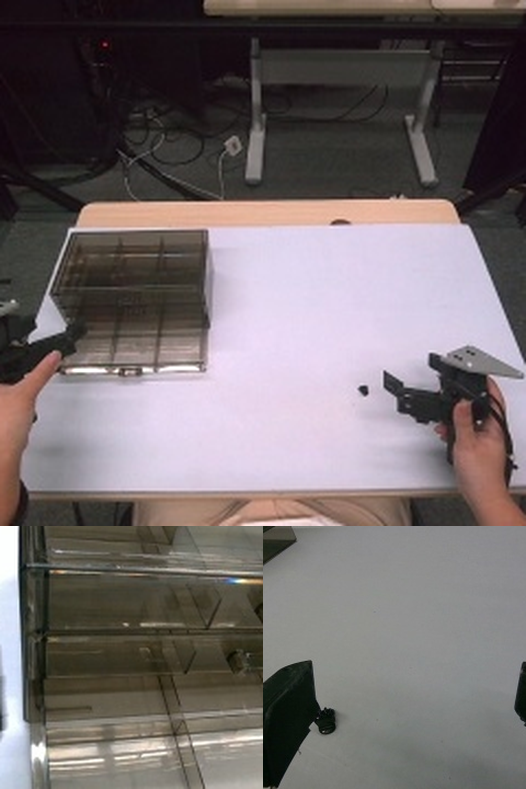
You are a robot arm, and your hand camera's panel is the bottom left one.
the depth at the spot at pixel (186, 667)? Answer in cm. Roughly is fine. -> Depth: 20 centimeters.
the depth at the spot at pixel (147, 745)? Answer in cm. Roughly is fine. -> Depth: 21 centimeters.
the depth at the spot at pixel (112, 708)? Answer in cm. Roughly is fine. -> Depth: 22 centimeters.
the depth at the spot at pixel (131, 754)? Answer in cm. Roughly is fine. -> Depth: 21 centimeters.
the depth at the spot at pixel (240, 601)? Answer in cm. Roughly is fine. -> Depth: 17 centimeters.
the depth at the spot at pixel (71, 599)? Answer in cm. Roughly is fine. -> Depth: 15 centimeters.
